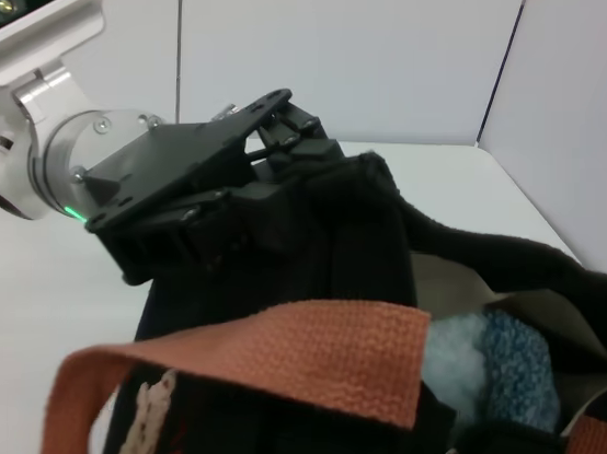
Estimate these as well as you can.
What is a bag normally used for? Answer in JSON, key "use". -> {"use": "carrying things"}
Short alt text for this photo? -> Robot gripper holding an open bag
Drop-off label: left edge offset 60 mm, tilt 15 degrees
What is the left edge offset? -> 60 mm
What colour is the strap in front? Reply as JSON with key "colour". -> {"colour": "orange"}
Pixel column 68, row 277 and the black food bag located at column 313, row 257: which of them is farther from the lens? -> Pixel column 68, row 277
